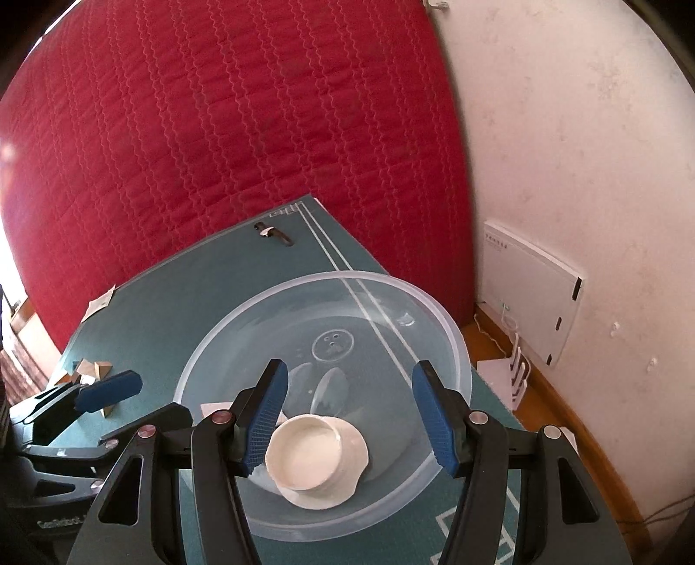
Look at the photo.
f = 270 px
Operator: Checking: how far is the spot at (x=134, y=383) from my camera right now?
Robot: Somewhere near 14.4 centimeters.
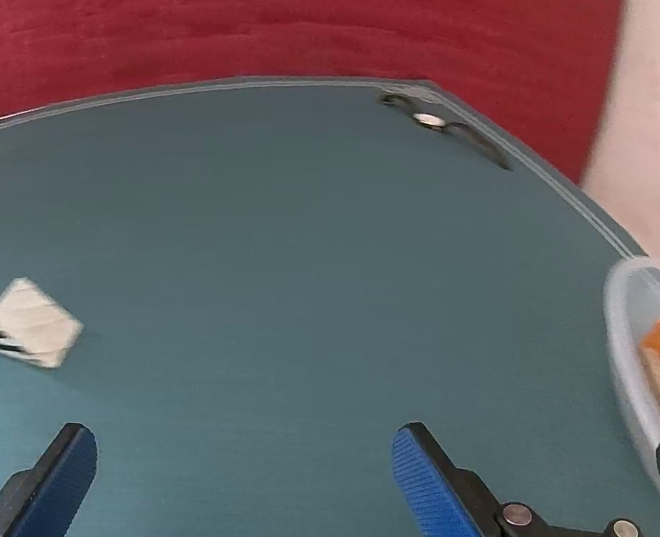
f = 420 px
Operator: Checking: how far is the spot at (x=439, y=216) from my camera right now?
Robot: Somewhere near 30.9 centimeters.
